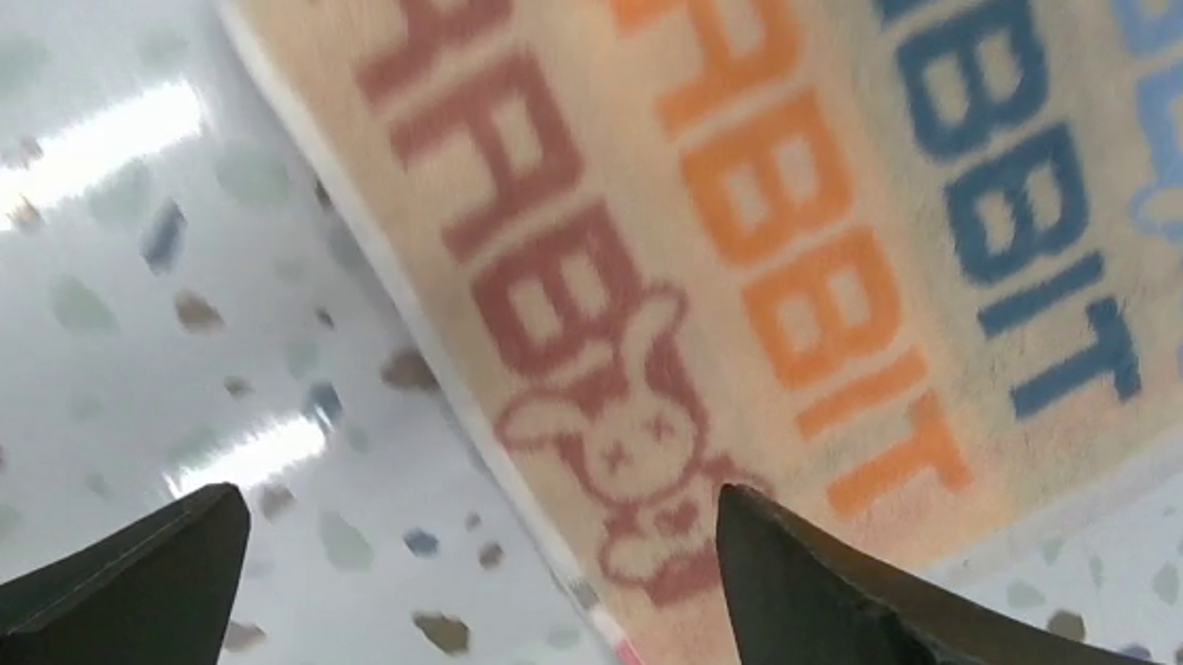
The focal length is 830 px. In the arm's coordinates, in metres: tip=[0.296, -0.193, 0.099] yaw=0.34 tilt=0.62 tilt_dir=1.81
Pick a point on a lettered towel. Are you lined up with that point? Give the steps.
Lettered towel: at (742, 165)
Where the gripper would land if it went straight down: (466, 388)
Gap right in the picture ≈ 0.072 m
Gap up in the picture ≈ 0.060 m
Picture right, in the arm's axes = (cos(yaw), sin(yaw)) = (cos(0.34), sin(0.34)) = (0.943, 0.333)
Picture up, in the arm's axes = (-sin(yaw), cos(yaw)) = (-0.333, 0.943)
Move = gap right * picture right + gap up * picture up = 0.072 * (0.943, 0.333) + 0.060 * (-0.333, 0.943) = (0.048, 0.081) m
Target = tip + move = (0.296, -0.193) + (0.048, 0.081) = (0.344, -0.112) m
Length of the move = sqrt(0.048^2 + 0.081^2) = 0.094 m
Lined up (within 0.02 m)? 0.094 >= 0.02, so no
